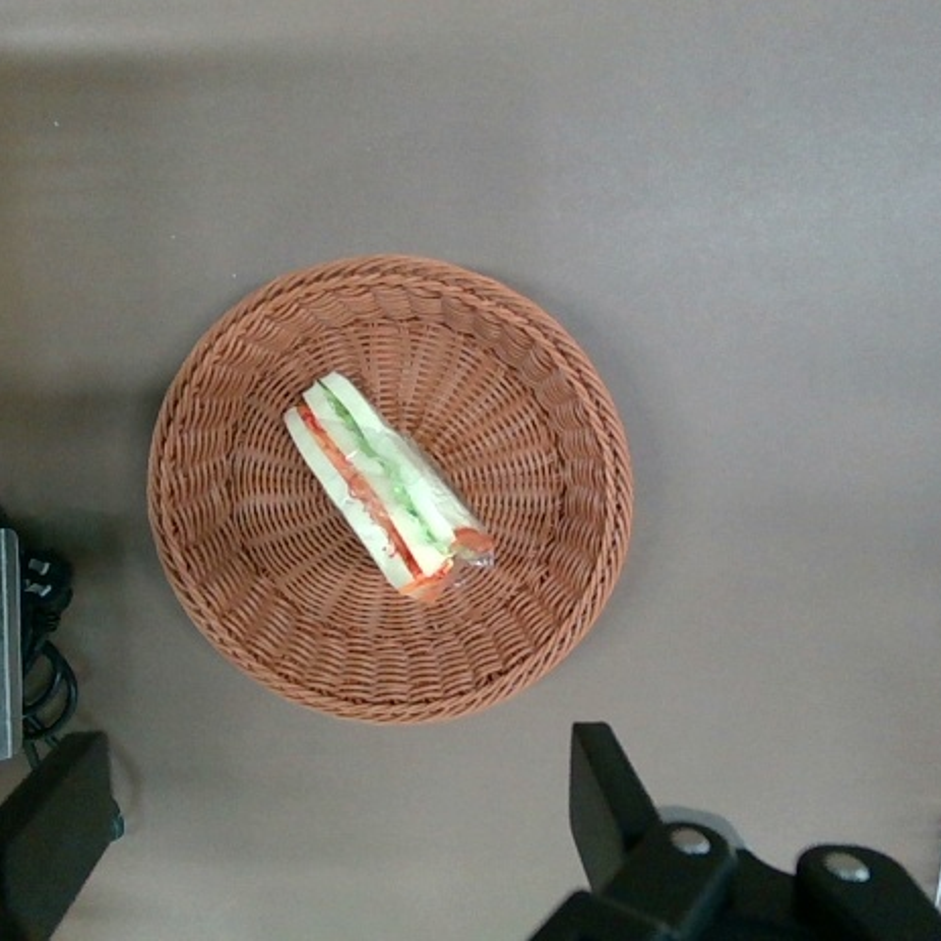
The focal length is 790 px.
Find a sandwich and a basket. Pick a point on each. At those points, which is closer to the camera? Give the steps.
Sandwich: pixel (387, 488), depth ≈ 42.7 cm
Basket: pixel (251, 555), depth ≈ 53.1 cm
Depths: 42.7 < 53.1
Answer: sandwich
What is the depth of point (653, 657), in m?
0.557
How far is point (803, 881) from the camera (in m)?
0.099
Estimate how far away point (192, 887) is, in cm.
61.0
